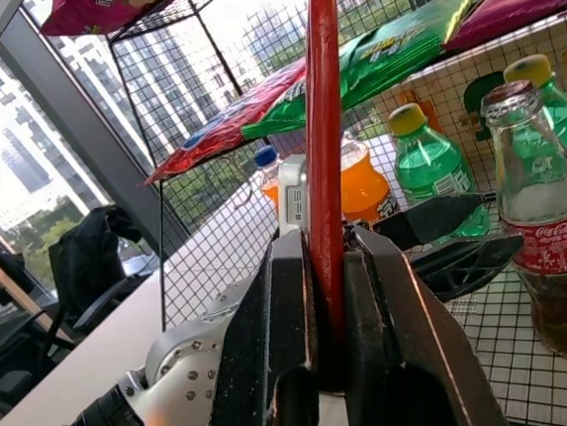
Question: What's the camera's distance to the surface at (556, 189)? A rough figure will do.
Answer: 21 centimeters

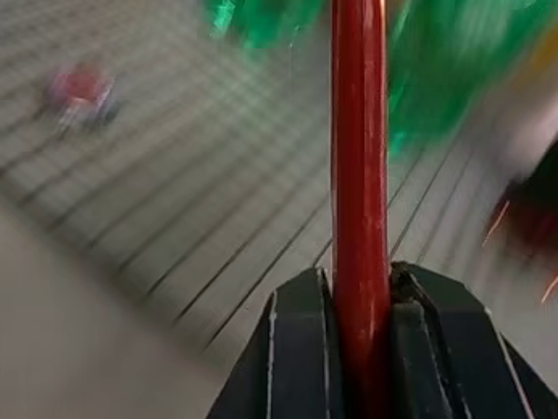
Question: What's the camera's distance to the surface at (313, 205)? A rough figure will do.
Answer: 28 centimeters

